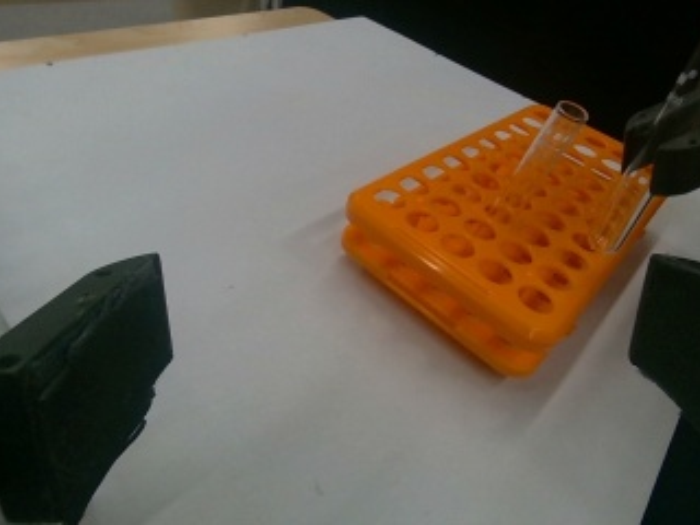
For this image, determine the depth of the standing tube at (543, 149). (in mm)
=> 226 millimetres from the camera.
For this image, determine the depth of the orange rack at (497, 239). (in mm)
=> 247 millimetres from the camera.
For this image, determine the depth of the held tube at (624, 215). (in mm)
=> 237 millimetres from the camera.
For this image, determine the depth of point (447, 97). (in mm)
=> 489 millimetres from the camera.
For this image, determine the depth of point (95, 86). (in mm)
=> 376 millimetres from the camera.
For this image, determine the depth of point (390, 154). (in mm)
=> 387 millimetres from the camera.
Given 500 millimetres, is point (502, 274) nearer the camera than that? Answer yes or no.
=> Yes.
please estimate depth for point (42, 423)
(in mm)
=> That's 57 millimetres.
